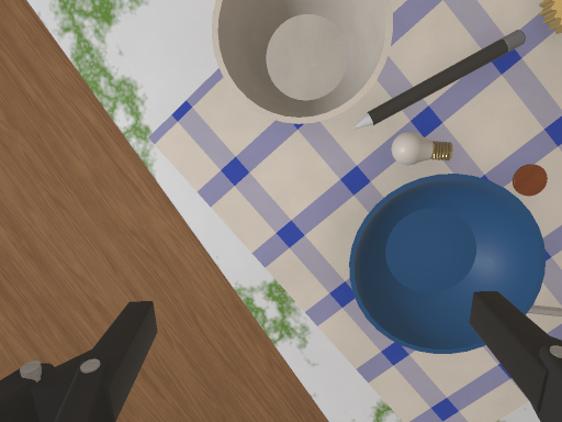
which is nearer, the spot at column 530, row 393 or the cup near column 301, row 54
spot at column 530, row 393
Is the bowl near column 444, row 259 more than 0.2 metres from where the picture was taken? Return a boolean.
true
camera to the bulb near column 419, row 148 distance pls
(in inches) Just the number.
9.6
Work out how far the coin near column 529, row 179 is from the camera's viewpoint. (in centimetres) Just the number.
25.8
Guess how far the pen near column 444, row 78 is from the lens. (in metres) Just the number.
0.244
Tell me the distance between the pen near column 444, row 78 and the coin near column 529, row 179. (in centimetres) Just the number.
8.6
